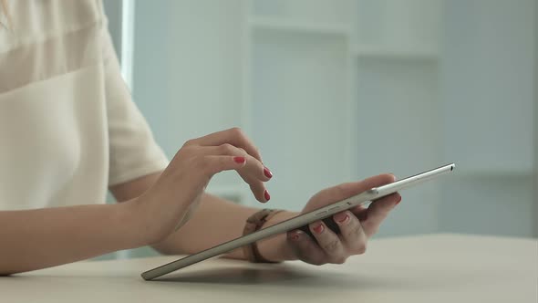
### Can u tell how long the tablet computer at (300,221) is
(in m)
Around 0.235 m.

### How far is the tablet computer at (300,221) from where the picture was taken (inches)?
Around 31.9 in.

